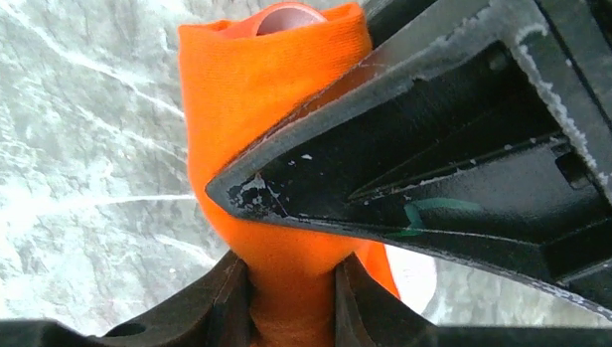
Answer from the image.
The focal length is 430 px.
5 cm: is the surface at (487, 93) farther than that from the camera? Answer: Yes
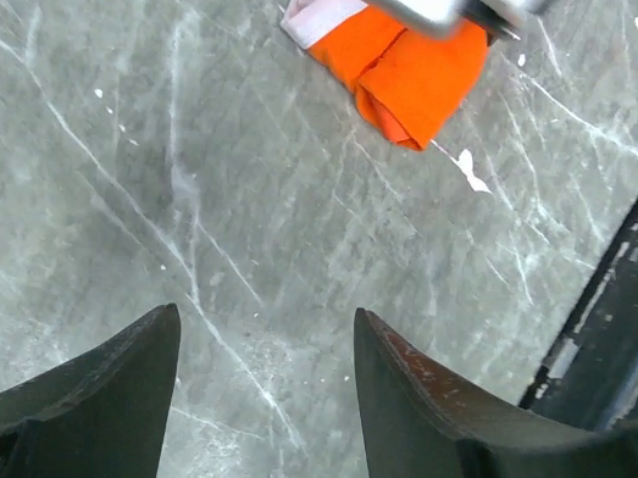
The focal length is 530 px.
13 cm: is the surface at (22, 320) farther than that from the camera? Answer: Yes
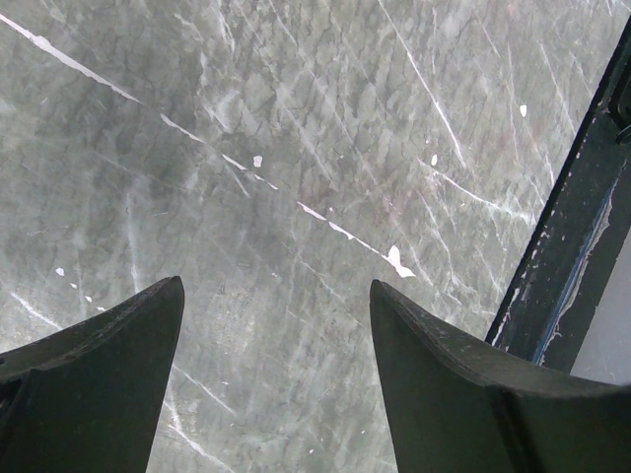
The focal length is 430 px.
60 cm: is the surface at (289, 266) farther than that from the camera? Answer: No
